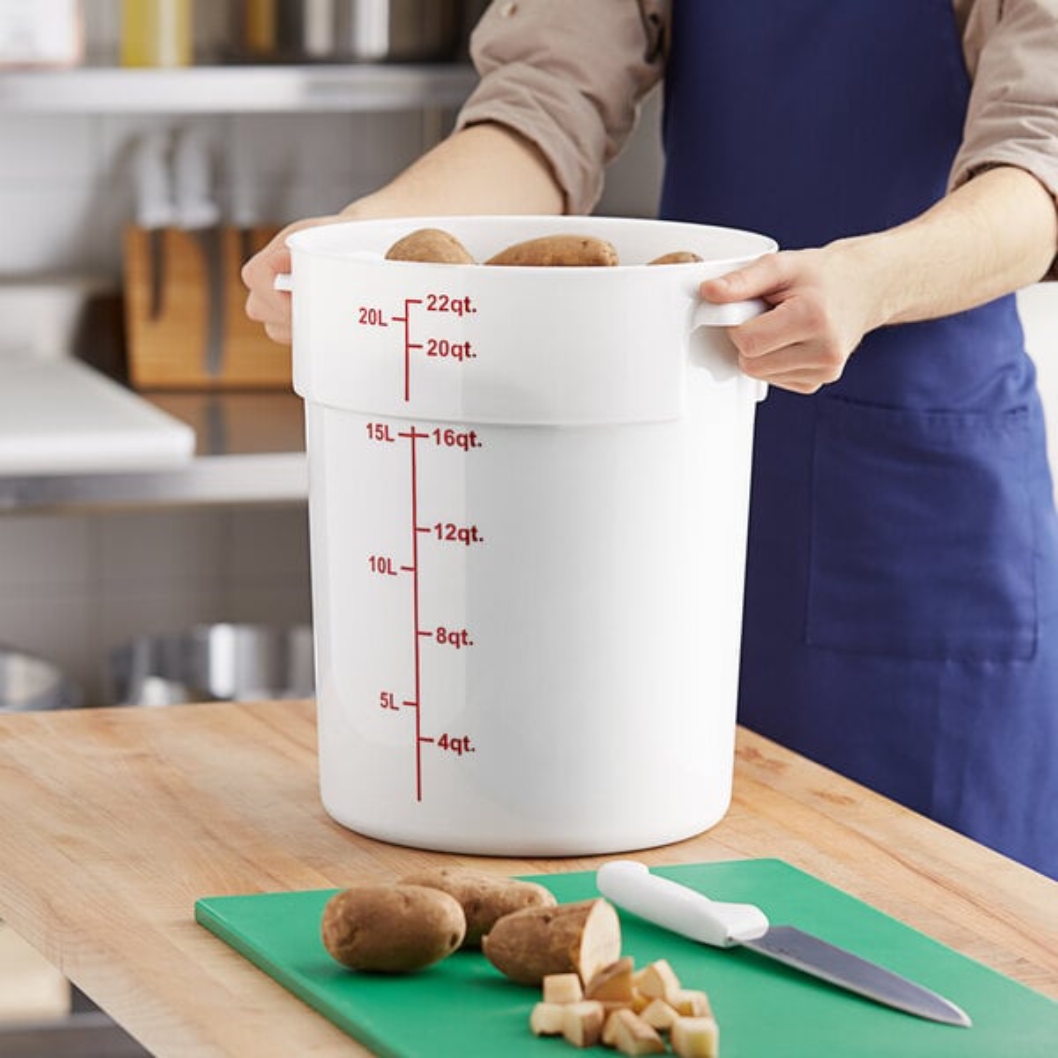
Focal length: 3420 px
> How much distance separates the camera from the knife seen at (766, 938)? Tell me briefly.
6.1 feet, roughly.
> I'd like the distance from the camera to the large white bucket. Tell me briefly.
Its depth is about 6.5 feet.
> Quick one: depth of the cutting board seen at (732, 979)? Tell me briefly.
It's about 6.0 feet away.
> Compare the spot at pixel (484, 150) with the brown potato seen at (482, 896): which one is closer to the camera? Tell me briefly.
It looks like the brown potato seen at (482, 896) is nearer.
